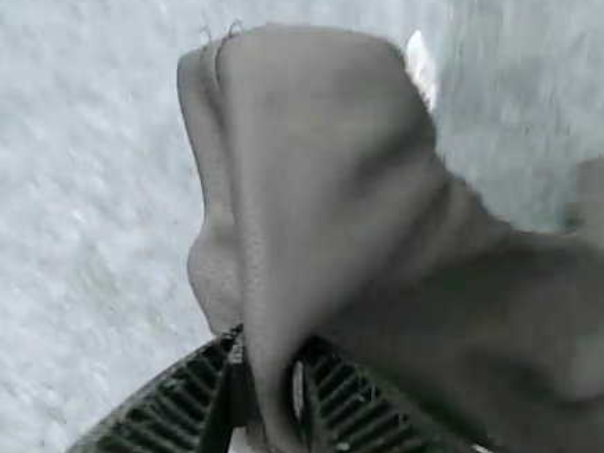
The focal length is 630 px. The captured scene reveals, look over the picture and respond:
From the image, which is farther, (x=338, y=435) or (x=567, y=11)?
(x=567, y=11)

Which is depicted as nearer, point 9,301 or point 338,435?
point 338,435

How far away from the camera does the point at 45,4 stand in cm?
30.3

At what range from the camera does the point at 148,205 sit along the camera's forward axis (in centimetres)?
29.3

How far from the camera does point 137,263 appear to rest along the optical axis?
0.961ft

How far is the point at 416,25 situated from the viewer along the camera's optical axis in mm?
285

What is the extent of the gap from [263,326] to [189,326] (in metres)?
0.173

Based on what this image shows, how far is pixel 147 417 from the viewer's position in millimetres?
100

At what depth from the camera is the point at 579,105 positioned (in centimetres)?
27.7

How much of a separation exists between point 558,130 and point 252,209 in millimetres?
198

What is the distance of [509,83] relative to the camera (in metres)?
0.280

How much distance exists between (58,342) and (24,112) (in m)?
0.110

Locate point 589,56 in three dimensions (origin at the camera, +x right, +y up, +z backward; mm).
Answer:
(125, 74, -277)

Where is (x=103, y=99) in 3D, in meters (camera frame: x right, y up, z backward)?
(-0.094, 0.060, -0.297)

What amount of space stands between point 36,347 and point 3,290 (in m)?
0.032

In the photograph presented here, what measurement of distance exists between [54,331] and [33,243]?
4.3cm

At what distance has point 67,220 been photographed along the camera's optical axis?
0.972 ft

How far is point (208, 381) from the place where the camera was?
11.5cm

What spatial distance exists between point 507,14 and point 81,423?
269mm

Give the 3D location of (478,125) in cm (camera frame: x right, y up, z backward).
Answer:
(7.8, 4.5, -28.1)

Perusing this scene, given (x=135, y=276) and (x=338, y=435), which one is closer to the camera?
(x=338, y=435)
